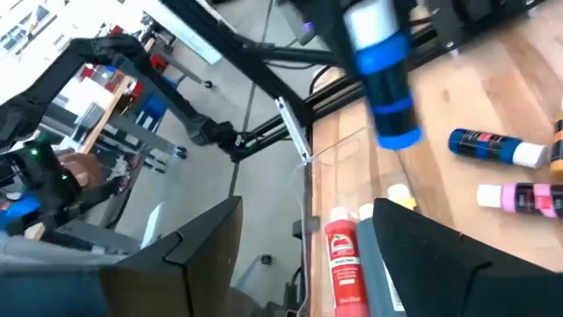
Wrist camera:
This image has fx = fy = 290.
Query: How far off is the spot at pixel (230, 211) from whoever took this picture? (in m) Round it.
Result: 0.09
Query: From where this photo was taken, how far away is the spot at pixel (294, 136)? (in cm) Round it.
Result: 62
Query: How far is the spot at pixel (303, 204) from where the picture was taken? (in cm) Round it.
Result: 57
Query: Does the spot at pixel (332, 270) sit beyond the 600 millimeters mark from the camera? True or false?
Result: False.
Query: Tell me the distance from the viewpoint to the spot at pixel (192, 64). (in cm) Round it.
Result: 468
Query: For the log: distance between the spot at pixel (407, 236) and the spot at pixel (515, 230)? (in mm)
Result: 334
